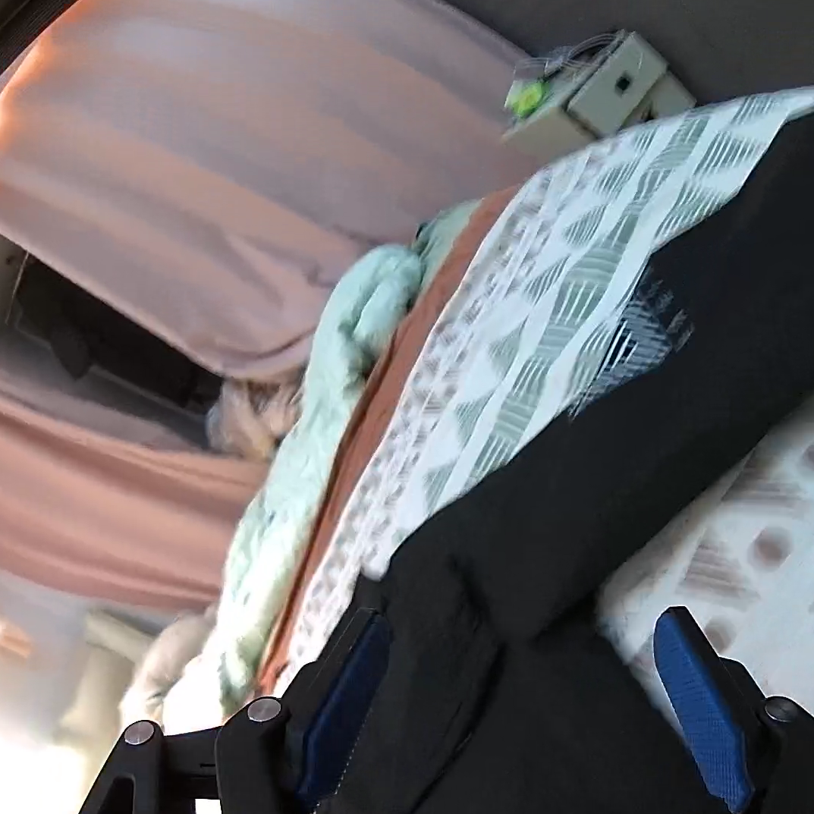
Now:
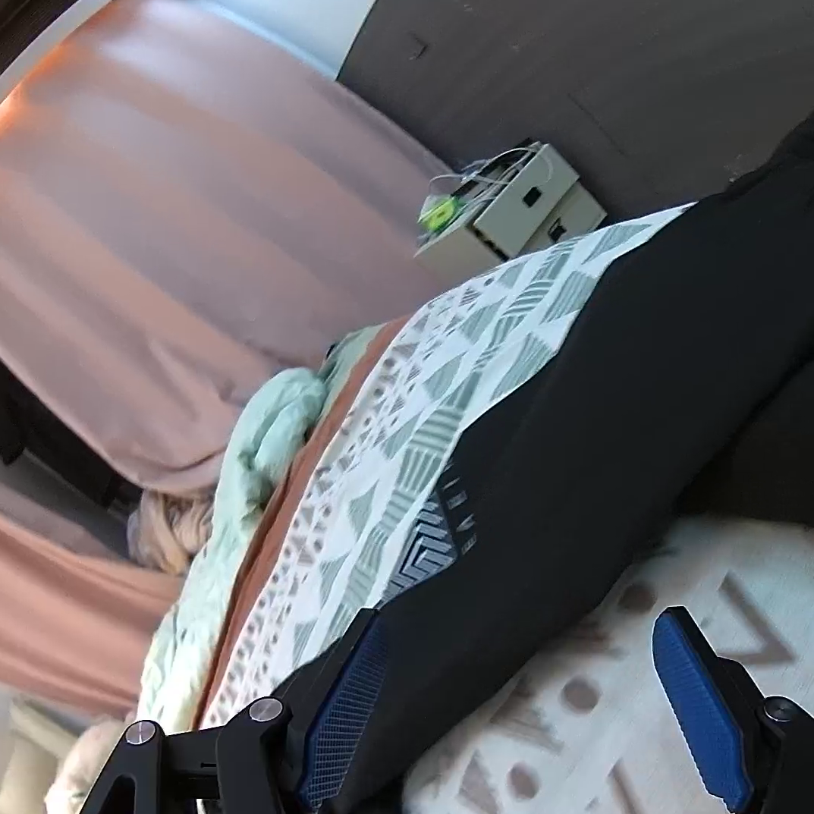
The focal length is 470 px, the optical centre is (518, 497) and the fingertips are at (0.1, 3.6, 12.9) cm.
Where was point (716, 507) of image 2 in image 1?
out of view
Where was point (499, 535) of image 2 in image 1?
[714, 329]
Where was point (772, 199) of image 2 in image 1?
out of view
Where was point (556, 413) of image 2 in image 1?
[769, 222]
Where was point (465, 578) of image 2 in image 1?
[679, 371]
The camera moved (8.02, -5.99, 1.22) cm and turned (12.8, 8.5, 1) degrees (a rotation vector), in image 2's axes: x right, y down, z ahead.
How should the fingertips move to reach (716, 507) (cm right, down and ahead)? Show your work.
Match in image 1: out of view, so can't triangulate
Depth by eye ≈ 16.8 cm
Right of the camera ≈ 7.5 cm
Down from the camera ≈ 0.4 cm
From the fingertips = (right, down, depth) - fingertips = (7.5, 0.4, 16.8) - (0.1, 3.6, 12.9) = (7.4, -3.2, 3.9) cm
Between the fingers? no
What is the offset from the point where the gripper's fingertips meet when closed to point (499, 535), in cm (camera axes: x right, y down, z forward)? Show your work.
Match in image 1: (714, 329)
Lens distortion: too large to triangulate
Depth by eye ≈ 23.0 cm
Right of the camera = (x - centre x) × depth / focal length = (499 - 518) × 23.0 / 470 = -0.9 cm
Down from the camera = (y - centre y) × depth / focal length = (535 - 497) × 23.0 / 470 = 1.9 cm
From the fingertips = (right, down, depth) - fingertips = (-0.9, 1.9, 23.0) - (0.1, 3.6, 12.9) = (-1.0, -1.7, 10.1) cm
Between the fingers? no
